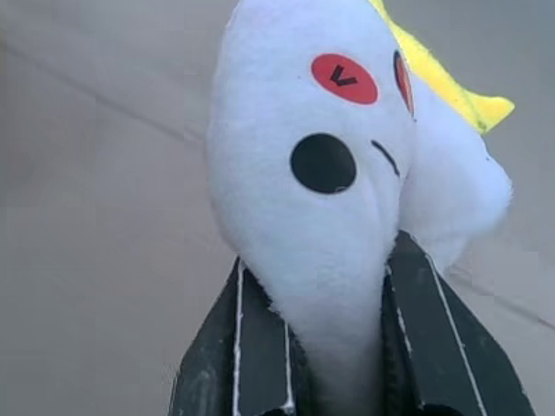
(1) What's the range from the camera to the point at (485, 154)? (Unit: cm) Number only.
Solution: 12.5
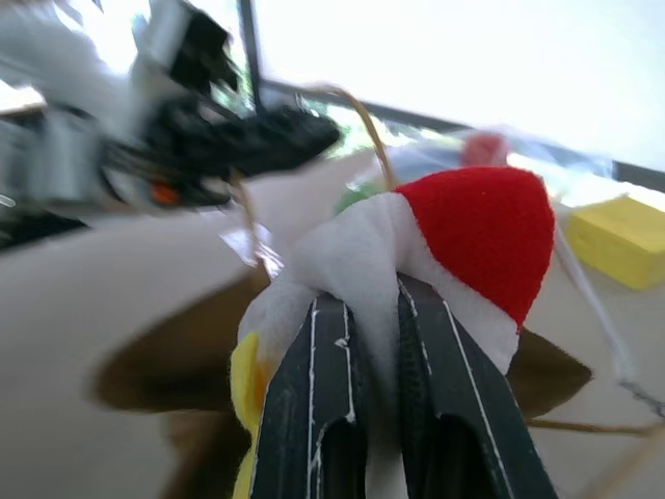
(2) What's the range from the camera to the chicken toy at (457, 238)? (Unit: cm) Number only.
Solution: 9.7
